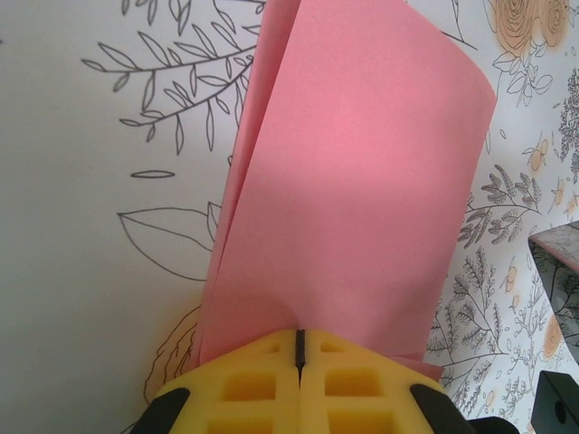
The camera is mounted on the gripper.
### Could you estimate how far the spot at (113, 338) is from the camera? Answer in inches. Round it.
3 inches

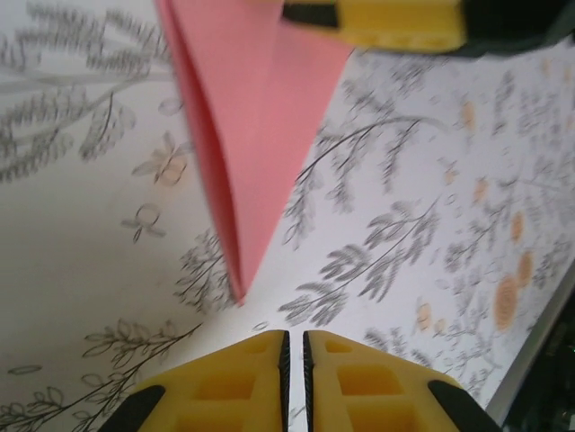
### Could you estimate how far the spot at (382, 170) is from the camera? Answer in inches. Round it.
6 inches

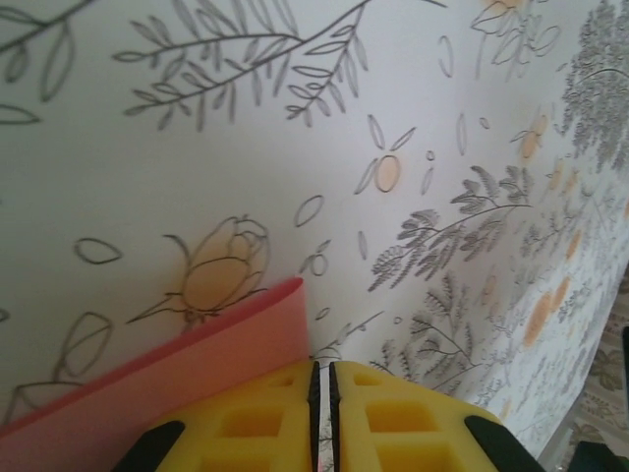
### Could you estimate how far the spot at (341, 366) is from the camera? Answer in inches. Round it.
3 inches

